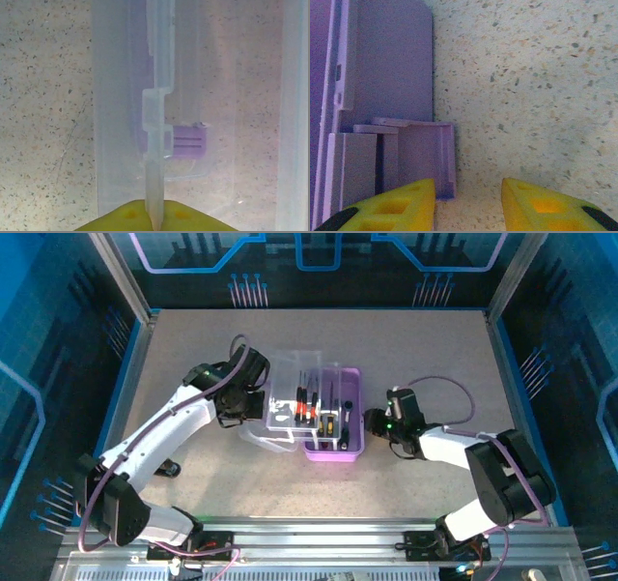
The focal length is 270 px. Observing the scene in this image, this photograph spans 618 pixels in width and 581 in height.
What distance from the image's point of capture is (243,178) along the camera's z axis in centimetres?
25.3

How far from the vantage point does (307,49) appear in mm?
242

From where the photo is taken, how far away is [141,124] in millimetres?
249

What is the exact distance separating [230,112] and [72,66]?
14.9 cm

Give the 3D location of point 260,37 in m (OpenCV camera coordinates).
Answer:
(0.095, -0.070, 0.243)

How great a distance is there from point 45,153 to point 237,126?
0.178 meters

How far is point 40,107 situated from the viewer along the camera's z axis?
0.248m

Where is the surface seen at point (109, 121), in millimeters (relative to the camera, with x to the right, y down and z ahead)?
(-41, 6, 249)

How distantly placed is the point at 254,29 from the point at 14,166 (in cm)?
25.2

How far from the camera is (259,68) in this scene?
0.803 feet

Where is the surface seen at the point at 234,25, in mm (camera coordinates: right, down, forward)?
(71, -79, 242)

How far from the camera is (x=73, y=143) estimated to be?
251 mm

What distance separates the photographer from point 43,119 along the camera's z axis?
0.249m

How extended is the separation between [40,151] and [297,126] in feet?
0.775

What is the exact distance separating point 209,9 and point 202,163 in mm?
137

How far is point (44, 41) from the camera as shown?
0.243m

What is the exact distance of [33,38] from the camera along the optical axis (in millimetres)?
243

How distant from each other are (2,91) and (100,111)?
91 millimetres
